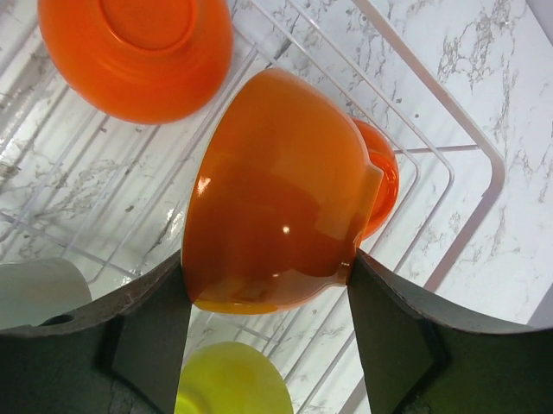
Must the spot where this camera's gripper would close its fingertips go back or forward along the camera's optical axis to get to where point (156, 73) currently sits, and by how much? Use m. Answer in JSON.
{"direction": "forward", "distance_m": 0.031}

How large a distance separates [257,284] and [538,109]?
1.457 feet

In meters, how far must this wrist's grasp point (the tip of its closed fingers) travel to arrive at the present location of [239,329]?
0.192

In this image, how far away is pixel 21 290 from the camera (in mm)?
163

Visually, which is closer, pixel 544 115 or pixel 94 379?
pixel 94 379

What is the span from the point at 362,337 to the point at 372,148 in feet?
0.486

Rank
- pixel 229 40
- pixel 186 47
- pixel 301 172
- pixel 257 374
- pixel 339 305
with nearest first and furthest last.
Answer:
pixel 301 172, pixel 186 47, pixel 229 40, pixel 257 374, pixel 339 305

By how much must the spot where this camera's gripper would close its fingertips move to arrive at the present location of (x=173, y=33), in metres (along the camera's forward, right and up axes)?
(0.024, -0.050, 0.111)

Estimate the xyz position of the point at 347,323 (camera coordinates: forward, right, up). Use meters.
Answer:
(0.361, 0.078, -0.125)

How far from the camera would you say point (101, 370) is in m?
0.066

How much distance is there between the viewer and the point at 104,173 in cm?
24.4

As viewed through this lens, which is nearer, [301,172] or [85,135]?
[301,172]

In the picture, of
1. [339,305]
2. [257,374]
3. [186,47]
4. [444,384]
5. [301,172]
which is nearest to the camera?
[444,384]

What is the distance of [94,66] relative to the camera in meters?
0.175

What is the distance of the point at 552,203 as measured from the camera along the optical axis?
44.4cm

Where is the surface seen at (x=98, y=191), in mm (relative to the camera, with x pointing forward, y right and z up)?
(245, -129, 12)

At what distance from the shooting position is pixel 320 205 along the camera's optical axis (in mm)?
120

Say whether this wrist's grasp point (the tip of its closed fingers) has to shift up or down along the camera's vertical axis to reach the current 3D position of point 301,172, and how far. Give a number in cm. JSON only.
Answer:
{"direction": "up", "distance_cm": 3.3}

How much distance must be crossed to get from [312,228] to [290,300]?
31mm

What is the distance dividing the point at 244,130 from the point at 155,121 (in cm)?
12.7

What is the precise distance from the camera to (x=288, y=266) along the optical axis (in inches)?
4.68

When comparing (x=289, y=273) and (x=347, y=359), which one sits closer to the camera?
(x=289, y=273)

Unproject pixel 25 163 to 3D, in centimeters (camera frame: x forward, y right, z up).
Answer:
(22.5, -16.8, 3.0)

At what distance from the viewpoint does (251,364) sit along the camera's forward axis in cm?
24.0

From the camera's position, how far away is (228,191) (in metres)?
0.111

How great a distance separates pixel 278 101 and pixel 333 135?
2.3 cm

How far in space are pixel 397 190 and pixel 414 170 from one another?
0.410ft
